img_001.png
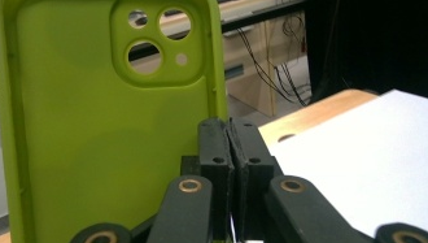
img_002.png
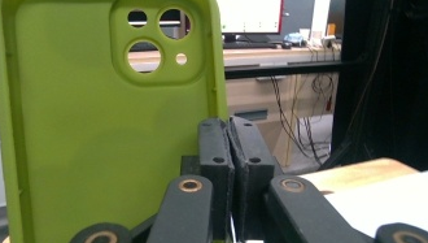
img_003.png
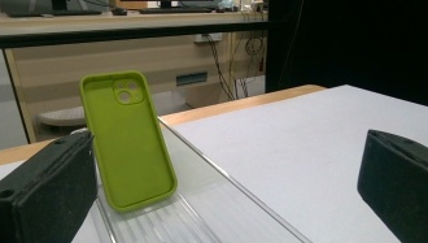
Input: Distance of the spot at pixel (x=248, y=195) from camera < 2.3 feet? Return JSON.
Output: {"result": true}
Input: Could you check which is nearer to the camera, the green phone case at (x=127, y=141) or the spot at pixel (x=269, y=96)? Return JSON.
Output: {"result": "green phone case at (x=127, y=141)"}
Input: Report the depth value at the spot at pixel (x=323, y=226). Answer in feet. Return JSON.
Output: {"result_ft": 0.9}
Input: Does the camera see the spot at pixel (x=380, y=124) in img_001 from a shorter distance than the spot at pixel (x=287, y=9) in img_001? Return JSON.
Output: {"result": true}
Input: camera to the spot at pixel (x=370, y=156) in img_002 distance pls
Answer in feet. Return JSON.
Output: {"result_ft": 4.9}
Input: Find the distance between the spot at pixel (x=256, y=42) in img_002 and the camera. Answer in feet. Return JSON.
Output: {"result_ft": 6.0}
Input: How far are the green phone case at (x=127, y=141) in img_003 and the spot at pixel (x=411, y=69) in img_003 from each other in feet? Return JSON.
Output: {"result_ft": 4.5}
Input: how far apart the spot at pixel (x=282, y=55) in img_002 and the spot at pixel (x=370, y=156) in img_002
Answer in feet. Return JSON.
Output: {"result_ft": 2.3}
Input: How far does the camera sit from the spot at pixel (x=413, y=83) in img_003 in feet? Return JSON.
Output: {"result_ft": 4.2}
